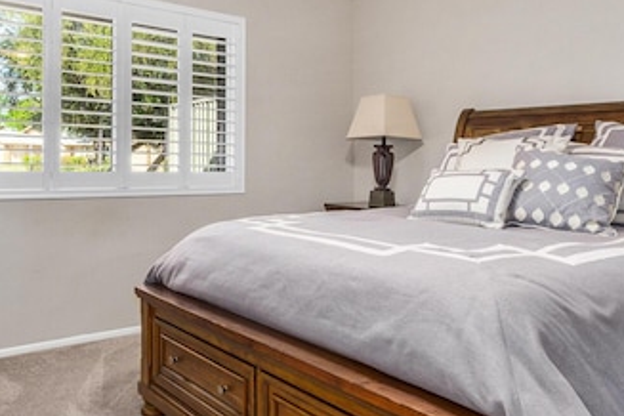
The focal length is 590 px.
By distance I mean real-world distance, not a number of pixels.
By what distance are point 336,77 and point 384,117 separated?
83 centimetres

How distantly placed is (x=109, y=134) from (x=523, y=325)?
2788 mm

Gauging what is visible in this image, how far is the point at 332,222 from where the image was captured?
2.64 m

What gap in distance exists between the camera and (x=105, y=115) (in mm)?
3442

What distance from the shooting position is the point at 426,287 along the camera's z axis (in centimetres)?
157

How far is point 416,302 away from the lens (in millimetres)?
1556

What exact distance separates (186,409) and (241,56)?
2633 mm

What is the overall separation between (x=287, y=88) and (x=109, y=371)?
2.43 meters

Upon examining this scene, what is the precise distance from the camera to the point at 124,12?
350 centimetres

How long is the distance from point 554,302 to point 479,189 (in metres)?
1.35

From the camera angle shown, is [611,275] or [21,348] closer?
[611,275]

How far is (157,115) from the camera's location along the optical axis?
12.1 feet

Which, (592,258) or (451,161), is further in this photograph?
(451,161)

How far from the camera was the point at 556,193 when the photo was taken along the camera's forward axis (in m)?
2.66

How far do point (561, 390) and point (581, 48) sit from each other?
282 cm

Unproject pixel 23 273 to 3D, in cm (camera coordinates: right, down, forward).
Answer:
(-165, 38, 321)

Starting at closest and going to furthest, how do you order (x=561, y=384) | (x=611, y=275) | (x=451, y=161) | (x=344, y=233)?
(x=561, y=384)
(x=611, y=275)
(x=344, y=233)
(x=451, y=161)

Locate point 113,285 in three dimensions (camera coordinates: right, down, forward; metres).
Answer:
(-1.26, 0.49, 3.60)

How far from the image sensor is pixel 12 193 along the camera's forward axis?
3.12m

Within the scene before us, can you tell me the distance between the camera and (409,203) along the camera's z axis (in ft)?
14.9

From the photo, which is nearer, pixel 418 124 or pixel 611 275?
pixel 611 275

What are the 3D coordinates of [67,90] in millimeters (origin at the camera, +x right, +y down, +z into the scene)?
(-1427, -685, 3262)

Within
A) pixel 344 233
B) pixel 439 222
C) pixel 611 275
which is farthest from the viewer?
pixel 439 222
